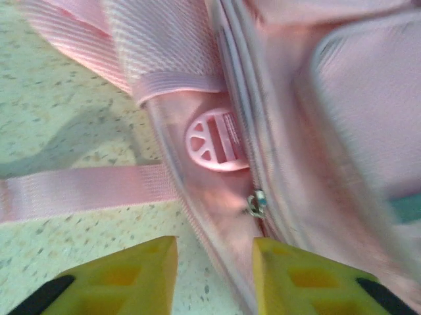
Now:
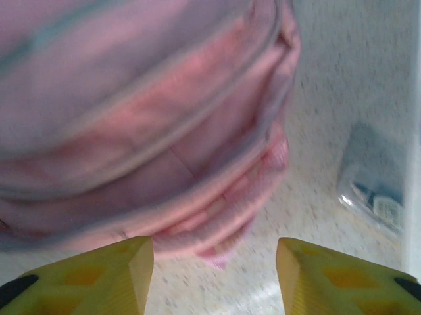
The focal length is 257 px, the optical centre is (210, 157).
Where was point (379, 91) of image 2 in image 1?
out of view
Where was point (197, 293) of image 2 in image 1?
out of view
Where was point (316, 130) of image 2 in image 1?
out of view
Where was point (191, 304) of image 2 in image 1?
out of view
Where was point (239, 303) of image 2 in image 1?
out of view
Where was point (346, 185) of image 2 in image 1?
out of view
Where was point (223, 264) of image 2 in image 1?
out of view
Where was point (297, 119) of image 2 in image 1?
out of view
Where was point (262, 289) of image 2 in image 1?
out of view
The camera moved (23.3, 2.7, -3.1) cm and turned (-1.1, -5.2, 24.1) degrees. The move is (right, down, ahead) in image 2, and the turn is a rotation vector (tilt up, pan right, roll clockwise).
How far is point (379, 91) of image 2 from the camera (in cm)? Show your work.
Same point in image 1: out of view, so can't triangulate
Estimated depth ≈ 28.2 cm
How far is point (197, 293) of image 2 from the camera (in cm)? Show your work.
Same point in image 1: out of view, so can't triangulate
Estimated depth ≈ 21.7 cm
